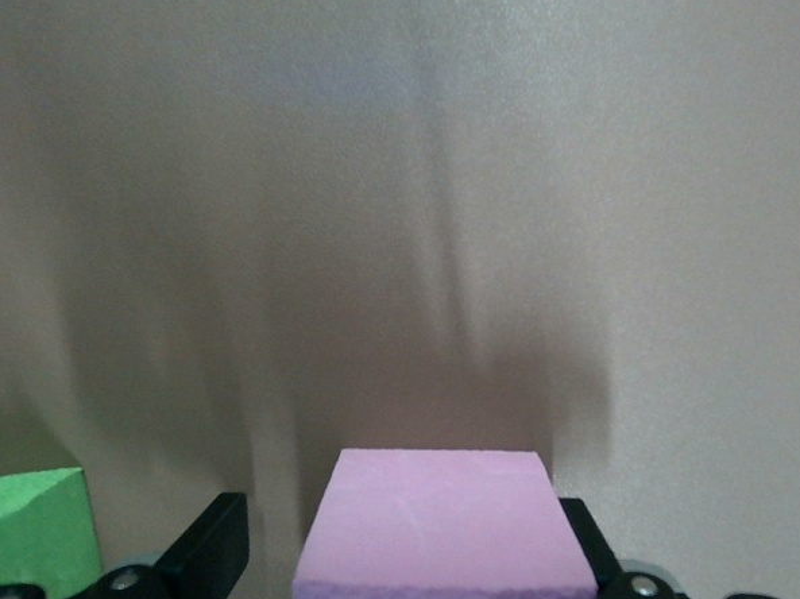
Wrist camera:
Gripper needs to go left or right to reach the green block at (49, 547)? Left.
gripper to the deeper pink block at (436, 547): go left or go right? Right.
